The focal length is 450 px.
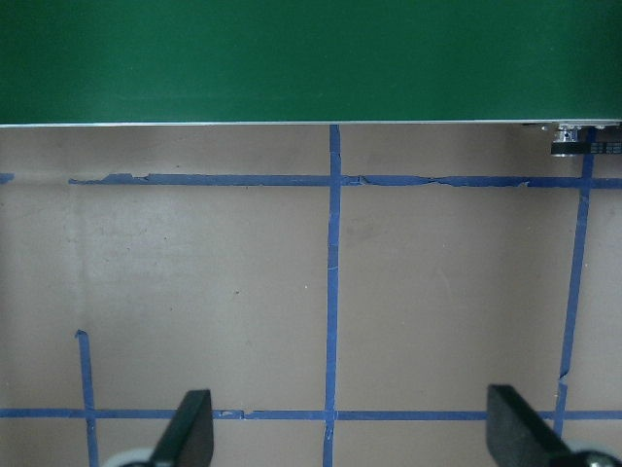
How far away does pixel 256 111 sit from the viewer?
13.53 inches

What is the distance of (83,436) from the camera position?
0.464 metres

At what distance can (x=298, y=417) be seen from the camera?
1.518 ft

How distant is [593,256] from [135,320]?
0.451 meters

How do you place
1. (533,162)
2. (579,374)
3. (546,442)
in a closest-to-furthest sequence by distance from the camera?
(546,442), (533,162), (579,374)

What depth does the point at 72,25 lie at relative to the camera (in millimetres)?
335

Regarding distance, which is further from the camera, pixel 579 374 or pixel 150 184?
pixel 579 374

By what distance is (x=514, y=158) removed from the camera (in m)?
0.422

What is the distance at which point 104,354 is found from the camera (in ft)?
1.475

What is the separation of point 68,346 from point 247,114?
0.981ft

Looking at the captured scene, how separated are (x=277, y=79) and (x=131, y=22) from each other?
4.54 inches

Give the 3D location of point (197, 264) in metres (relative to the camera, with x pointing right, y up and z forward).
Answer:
(-0.111, -0.029, 0.436)

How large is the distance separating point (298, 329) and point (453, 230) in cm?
17.8

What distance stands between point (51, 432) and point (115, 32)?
1.299 ft

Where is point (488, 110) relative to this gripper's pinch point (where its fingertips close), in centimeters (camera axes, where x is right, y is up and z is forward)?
(12.2, 15.1, 18.4)

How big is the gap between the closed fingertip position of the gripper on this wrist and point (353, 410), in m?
0.327

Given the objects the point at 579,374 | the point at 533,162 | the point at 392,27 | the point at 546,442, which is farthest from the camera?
the point at 579,374

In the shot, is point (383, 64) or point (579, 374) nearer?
point (383, 64)

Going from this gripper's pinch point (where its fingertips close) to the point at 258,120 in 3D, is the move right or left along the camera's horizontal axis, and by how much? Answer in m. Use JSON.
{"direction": "left", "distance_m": 0.054}

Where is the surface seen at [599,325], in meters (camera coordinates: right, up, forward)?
(0.286, -0.092, 0.450)

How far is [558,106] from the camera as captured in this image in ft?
1.128

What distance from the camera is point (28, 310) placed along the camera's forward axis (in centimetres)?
44.2

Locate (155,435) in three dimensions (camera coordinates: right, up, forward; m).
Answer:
(-0.162, -0.208, 0.465)

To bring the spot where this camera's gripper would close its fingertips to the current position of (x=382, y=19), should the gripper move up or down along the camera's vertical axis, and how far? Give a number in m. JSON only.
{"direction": "up", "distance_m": 0.216}

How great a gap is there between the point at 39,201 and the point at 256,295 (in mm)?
222

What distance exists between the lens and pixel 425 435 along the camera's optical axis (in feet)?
1.532

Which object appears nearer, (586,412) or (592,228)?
(592,228)
